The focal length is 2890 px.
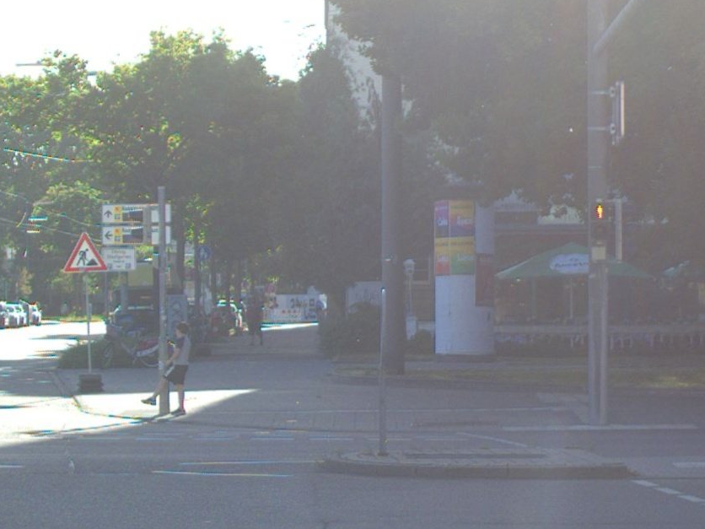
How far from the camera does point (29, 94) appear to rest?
79146 millimetres

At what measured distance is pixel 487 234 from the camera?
218ft

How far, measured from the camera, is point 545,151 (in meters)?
45.6

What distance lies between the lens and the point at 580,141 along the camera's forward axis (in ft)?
150

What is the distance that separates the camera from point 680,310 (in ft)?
254

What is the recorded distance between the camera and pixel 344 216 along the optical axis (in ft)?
239

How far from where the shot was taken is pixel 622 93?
133ft

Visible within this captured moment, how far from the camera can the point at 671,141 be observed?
4674cm
